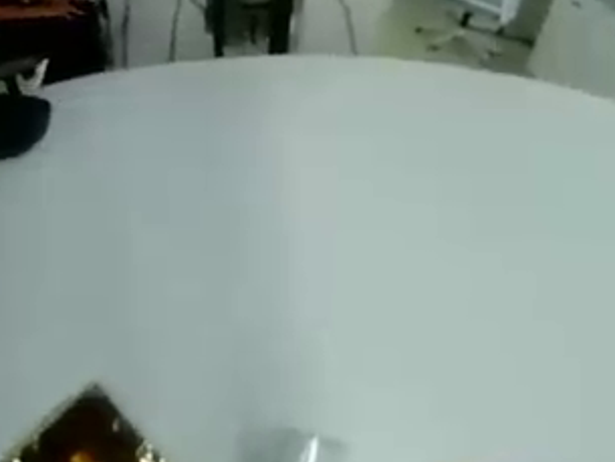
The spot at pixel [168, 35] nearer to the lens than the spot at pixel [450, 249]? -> no
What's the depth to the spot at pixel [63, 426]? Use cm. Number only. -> 13.4
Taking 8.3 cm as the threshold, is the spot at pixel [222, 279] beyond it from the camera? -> yes
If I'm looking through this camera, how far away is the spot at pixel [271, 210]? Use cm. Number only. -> 23.0
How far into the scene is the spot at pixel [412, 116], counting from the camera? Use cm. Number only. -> 32.9
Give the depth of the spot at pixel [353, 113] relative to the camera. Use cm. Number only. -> 31.5
